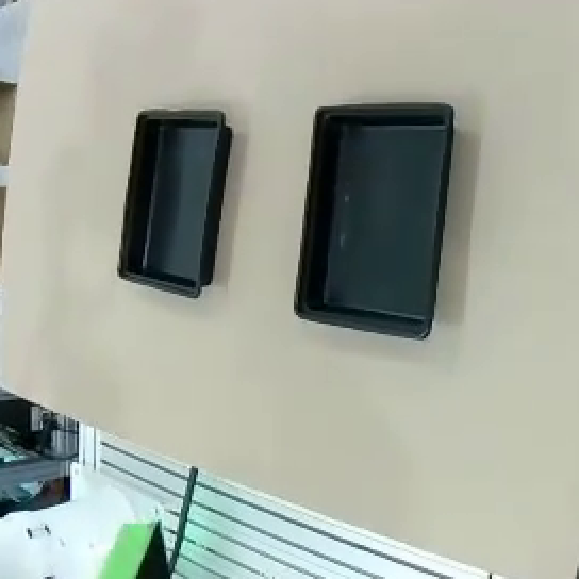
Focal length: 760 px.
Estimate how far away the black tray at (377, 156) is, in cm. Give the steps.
Actual size ≈ 19.0 cm
Edges: (362, 328), (386, 106)
Apparent size = sqrt((386 - 362)^2 + (328 - 106)^2) = 223 px
Distance from the camera = focal length * actual size / apparent size = 760 * 19.0 / 223 = 64.8 cm
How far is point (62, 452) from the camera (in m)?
2.355
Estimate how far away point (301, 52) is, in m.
0.703
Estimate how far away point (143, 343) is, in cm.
85.4
